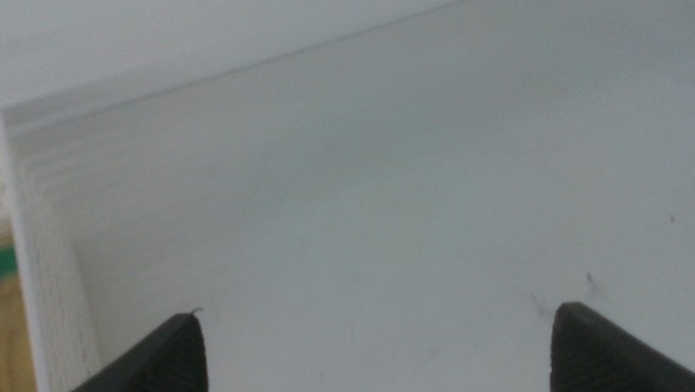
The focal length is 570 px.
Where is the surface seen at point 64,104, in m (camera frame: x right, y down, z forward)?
(-0.275, -0.088, 0.565)

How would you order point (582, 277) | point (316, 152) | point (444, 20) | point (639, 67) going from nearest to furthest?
point (582, 277), point (316, 152), point (639, 67), point (444, 20)

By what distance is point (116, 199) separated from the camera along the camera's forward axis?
1.732 ft

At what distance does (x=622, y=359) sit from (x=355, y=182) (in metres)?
0.439

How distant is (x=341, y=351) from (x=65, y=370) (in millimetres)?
190

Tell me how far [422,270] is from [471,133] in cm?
16.1

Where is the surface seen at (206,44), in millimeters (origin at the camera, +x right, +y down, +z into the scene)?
(-140, -150, 573)

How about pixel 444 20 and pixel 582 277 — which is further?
pixel 444 20

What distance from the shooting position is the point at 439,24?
0.650m

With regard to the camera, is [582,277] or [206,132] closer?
[582,277]

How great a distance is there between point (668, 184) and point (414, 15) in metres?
0.321

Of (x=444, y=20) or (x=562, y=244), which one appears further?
(x=444, y=20)

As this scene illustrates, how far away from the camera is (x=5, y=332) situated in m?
0.376

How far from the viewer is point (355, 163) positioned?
0.538 metres

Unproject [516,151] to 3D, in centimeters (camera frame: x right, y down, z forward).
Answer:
(16.1, -4.3, 53.9)

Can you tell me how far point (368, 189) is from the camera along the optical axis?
0.520 metres

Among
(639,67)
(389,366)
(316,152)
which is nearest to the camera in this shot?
(389,366)

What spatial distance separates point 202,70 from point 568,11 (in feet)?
1.371

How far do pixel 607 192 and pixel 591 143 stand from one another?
58mm

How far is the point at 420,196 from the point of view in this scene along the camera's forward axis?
20.19 inches

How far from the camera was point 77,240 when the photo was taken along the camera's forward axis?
503 millimetres

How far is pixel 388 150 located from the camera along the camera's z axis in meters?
0.546

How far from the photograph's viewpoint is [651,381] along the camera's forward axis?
82 mm
